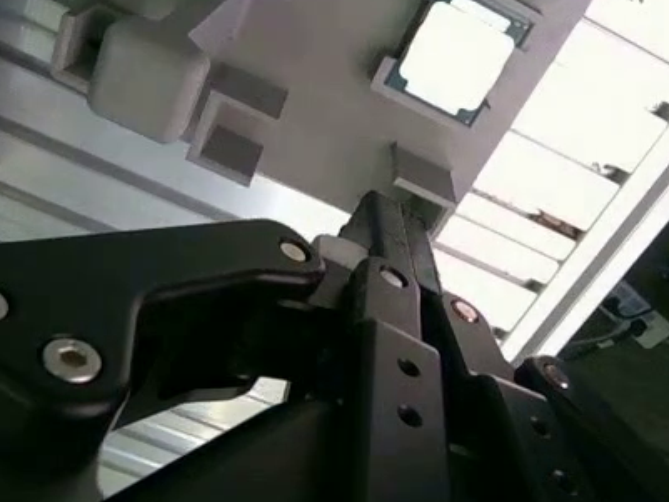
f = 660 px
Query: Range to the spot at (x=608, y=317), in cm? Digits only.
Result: 136.1
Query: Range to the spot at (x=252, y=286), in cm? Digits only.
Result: 10.1
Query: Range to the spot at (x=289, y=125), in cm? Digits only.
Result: 34.2
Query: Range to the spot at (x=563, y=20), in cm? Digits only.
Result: 30.8
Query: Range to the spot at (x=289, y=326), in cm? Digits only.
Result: 10.8
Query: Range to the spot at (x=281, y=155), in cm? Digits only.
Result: 35.1
